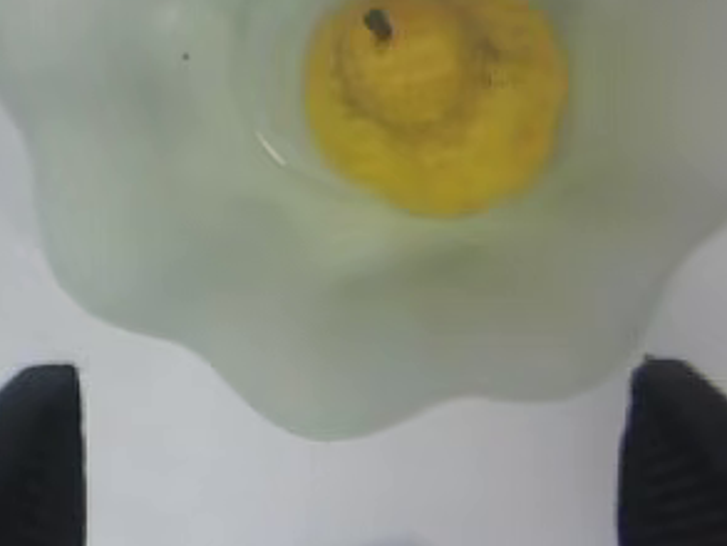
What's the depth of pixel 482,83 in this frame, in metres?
about 0.310 metres

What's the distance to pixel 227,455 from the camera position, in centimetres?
about 37.5 centimetres

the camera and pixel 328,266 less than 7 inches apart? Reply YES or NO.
NO

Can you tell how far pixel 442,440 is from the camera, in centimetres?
about 37.6 centimetres

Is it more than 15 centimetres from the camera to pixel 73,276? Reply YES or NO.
YES

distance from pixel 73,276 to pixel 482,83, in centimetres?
about 11.9 centimetres

